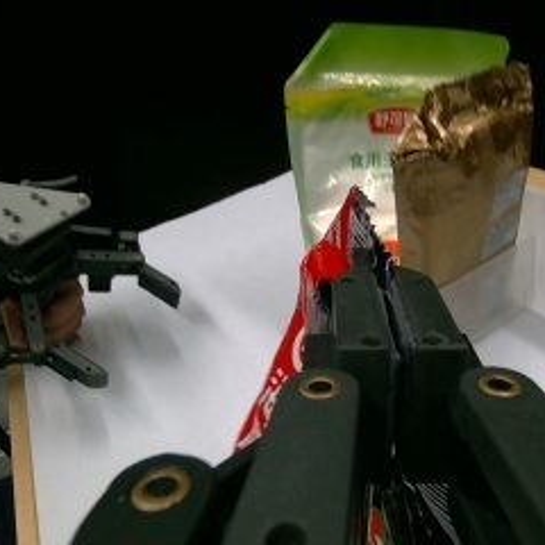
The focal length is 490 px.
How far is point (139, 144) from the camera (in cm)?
120.5
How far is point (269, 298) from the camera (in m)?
0.439
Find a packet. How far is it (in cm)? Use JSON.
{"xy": [464, 146], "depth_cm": 24.7}
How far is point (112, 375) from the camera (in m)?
0.392
